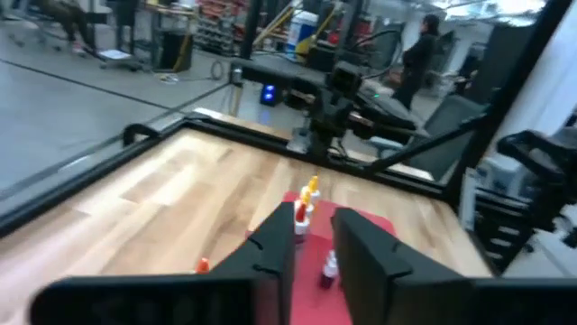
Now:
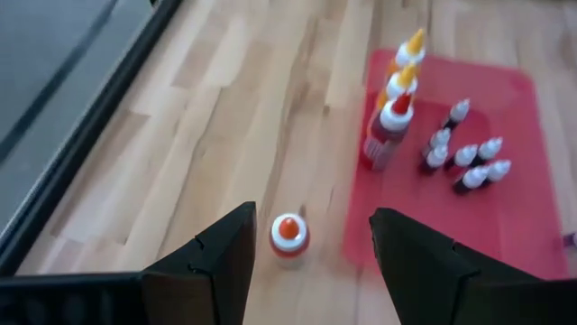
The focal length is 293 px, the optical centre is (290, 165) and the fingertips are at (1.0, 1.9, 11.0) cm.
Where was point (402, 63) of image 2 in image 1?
[303, 193]
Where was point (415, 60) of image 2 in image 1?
[312, 194]
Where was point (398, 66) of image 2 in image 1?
[301, 195]
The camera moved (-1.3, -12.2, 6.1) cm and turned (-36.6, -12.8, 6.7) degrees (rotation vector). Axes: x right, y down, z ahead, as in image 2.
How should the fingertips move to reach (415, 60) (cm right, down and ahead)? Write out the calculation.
Same point in image 1: (312, 194)
Lens distortion: small
With the camera's turn undone = (312, 194) rotated by (36.6, 12.8, -6.7) degrees = (383, -23)
Shift in y = -23 - 60 = -83 px
Pixels from centre = -23 - 165 = -188 px
Depth = (focal length * move down - pixels from centre * move ahead) / shift = (293 * (-12.2) - (-188) * 6.1) / (-83) = (-3574.6 - (-1146.8)) / (-83) = -2427.8 / (-83) = 29.3 cm
Right of the camera = (x - centre x) * depth / focal length = (415 - 290) * 29.3 / 293 = 12.5 cm
Down from the camera = (y - centre y) * depth / focal length = (60 - 165) * 29.3 / 293 = -10.5 cm
From the fingertips = (right, down, depth) - fingertips = (12.5, -10.5, 29.3) - (1.0, 1.9, 11.0) = (11.5, -12.4, 18.3) cm
If I closed now, would that point be between the fingertips? no
